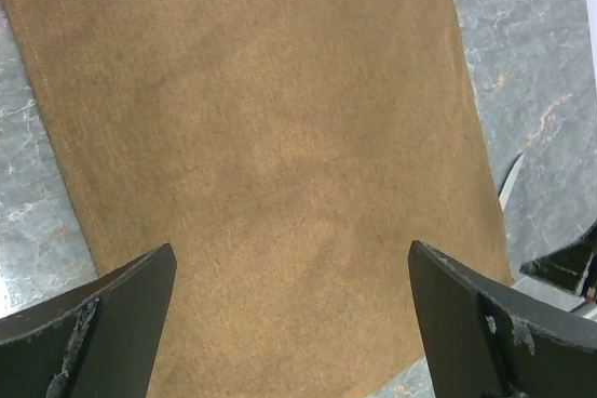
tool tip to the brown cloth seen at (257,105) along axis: 0.232 m
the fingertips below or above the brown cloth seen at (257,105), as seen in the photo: below
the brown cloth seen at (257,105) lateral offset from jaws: 0.032 m left
